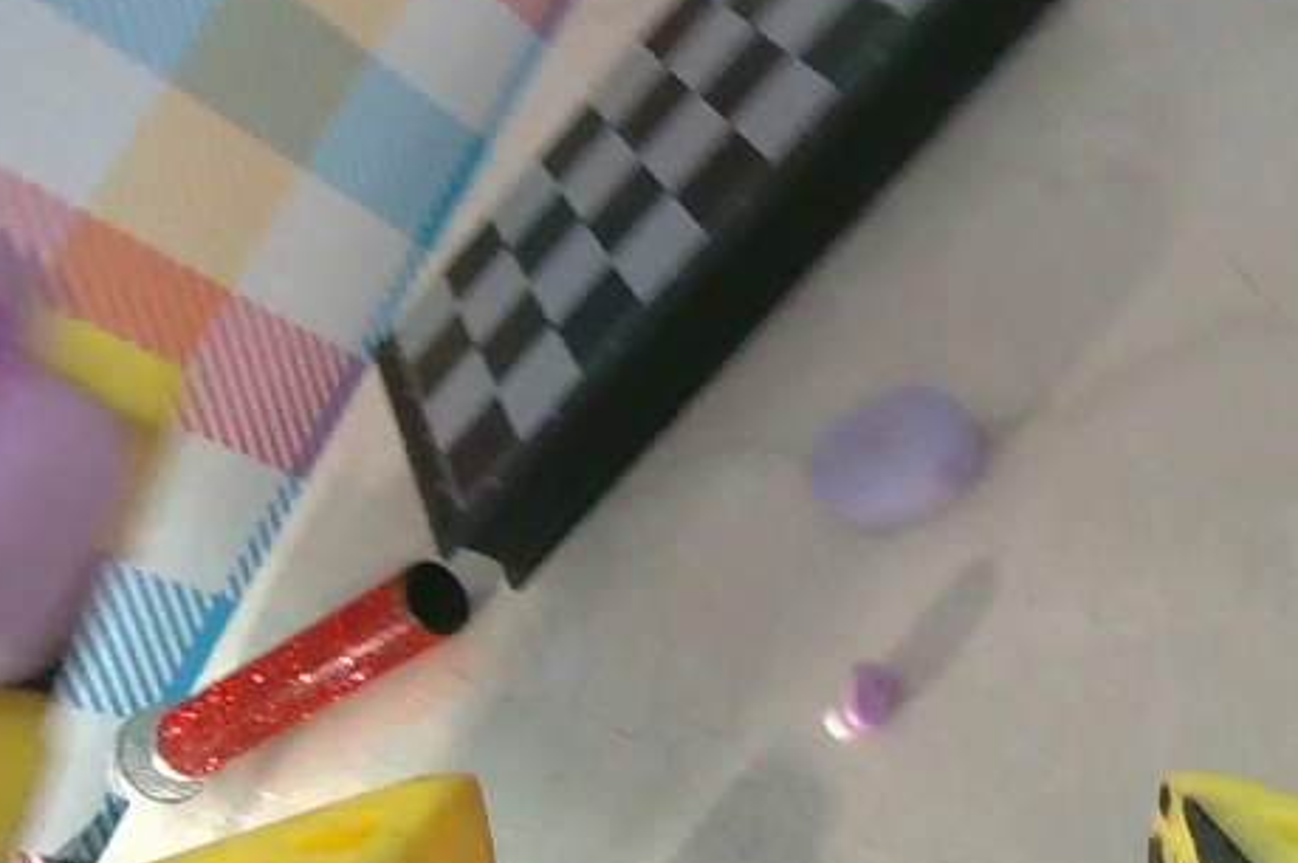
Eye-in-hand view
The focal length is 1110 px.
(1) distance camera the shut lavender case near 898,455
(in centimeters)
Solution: Depth: 36.5 centimeters.
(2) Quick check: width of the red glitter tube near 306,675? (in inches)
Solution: My estimate is 1.5 inches.
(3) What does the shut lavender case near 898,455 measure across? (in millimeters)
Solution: 58 millimeters or so.
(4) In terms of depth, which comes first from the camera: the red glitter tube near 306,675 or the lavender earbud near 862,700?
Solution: Should be the lavender earbud.
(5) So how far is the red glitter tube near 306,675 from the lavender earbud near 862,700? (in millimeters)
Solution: The distance is about 304 millimeters.
